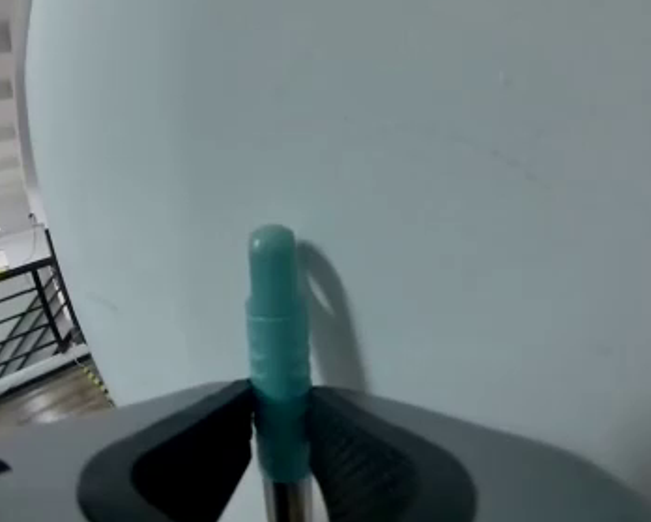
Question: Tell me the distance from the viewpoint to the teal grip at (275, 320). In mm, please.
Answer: roughly 97 millimeters

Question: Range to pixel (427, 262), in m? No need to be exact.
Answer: roughly 0.08 meters

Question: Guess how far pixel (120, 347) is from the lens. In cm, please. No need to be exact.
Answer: roughly 44 centimeters

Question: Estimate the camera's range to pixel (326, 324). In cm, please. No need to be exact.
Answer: roughly 11 centimeters

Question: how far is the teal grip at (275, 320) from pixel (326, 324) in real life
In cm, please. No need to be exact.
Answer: roughly 2 centimeters

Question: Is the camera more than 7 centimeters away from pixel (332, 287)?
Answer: yes

